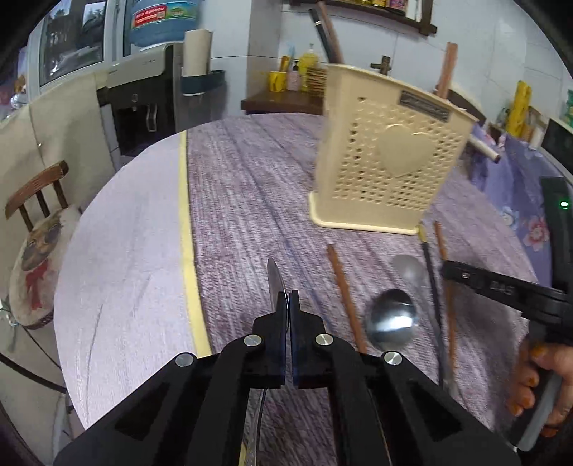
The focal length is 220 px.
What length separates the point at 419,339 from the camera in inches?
5.61

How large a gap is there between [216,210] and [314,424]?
0.214m

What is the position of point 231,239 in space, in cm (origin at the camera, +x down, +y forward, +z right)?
(-0.1, 19.8, -5.2)

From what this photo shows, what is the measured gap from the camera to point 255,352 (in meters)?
0.074

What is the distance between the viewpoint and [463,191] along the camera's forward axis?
0.347m

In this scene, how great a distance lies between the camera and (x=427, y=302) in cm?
16.7

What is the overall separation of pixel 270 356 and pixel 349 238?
0.535ft

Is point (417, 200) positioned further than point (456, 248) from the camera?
No

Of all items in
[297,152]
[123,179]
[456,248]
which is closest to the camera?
[456,248]

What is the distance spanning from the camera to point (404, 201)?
198 mm

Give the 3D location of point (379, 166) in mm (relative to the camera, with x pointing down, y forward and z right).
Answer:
(-64, 169, 80)

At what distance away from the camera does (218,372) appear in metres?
0.061

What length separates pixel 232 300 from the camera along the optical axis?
0.157m

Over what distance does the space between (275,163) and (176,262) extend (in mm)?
203

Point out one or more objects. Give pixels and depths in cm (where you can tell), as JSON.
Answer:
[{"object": "water dispenser", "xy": [143, 107]}, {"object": "metal spoon", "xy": [275, 283], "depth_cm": 15.9}, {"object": "cream perforated utensil holder", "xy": [387, 165], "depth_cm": 16.8}, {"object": "wooden chair", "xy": [39, 193]}]

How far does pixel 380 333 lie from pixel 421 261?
0.112 meters

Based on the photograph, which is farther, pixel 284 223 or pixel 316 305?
pixel 284 223

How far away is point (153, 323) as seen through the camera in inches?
5.24
